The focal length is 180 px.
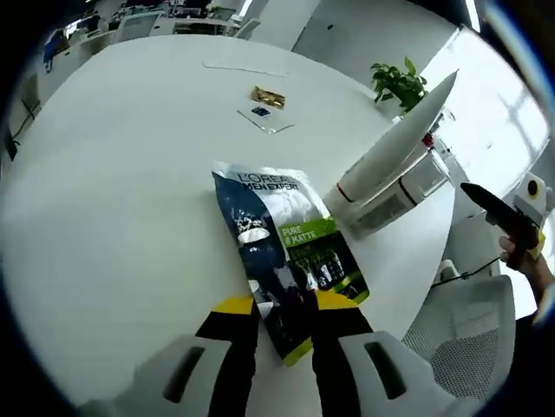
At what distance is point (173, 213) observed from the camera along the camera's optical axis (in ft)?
0.424

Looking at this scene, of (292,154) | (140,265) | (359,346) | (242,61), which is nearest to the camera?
(359,346)

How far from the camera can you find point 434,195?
0.473m

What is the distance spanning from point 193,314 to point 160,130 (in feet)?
0.621

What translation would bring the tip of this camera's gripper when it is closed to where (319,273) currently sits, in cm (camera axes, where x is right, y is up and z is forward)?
(3.6, -0.6, 2.7)

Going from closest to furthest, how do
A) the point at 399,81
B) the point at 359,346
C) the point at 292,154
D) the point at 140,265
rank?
the point at 359,346 → the point at 140,265 → the point at 292,154 → the point at 399,81

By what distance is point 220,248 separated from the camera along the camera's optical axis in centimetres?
13.2

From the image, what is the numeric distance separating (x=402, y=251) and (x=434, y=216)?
0.277 meters

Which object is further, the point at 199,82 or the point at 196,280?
the point at 199,82

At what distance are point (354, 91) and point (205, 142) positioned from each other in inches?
33.79

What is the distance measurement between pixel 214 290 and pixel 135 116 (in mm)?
227

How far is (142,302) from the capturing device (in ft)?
0.285

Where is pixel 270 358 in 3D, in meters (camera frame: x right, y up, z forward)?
(-0.007, -0.110, 0.101)

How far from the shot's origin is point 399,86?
0.587 m

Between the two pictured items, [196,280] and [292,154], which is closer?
[196,280]

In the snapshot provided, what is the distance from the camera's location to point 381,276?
7.19 inches

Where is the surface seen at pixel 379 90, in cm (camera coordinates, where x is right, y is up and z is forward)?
(49.0, 58.5, 68.0)

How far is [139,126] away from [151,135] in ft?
0.099

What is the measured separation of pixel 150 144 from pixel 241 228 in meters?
0.140

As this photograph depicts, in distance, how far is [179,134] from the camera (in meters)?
0.171

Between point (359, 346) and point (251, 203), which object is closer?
point (359, 346)

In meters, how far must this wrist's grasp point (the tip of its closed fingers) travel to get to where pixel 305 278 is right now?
0.030

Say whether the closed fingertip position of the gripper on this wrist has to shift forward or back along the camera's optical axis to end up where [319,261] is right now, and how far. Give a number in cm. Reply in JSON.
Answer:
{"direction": "forward", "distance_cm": 3.3}

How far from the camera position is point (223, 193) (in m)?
0.129

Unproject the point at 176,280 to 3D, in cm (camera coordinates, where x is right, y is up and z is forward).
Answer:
(-7.4, -5.0, 10.7)

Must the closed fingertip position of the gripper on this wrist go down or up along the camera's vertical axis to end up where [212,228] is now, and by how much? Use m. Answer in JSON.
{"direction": "up", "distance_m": 0.034}

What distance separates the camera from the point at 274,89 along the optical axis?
0.325 metres
